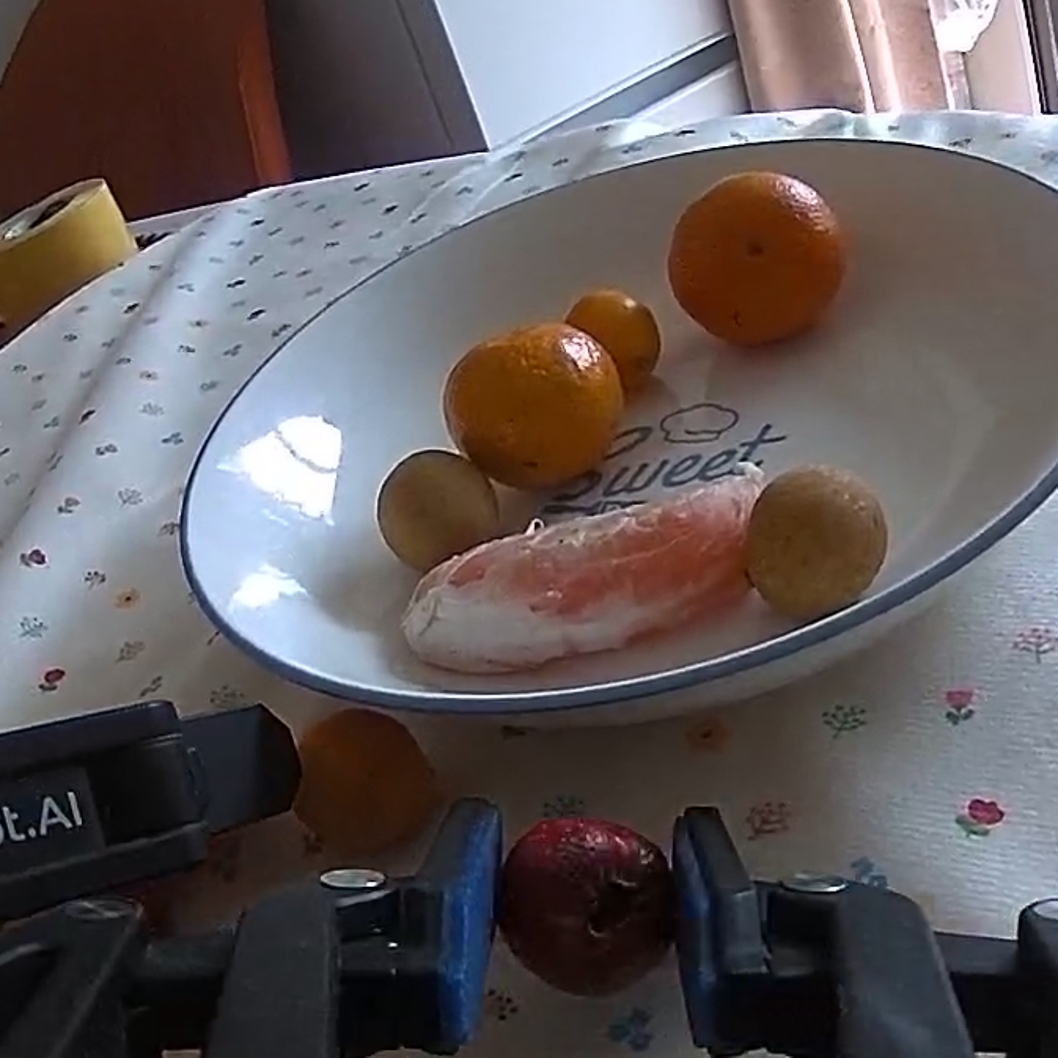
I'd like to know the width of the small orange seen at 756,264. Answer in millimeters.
Around 43 millimeters, I'd say.
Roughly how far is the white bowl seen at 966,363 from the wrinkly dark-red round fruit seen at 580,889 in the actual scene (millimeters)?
Straight line: 172 millimeters.
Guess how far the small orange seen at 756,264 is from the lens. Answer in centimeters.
27.3 centimeters from the camera.
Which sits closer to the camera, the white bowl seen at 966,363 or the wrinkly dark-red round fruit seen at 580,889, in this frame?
The wrinkly dark-red round fruit is nearer the lens.
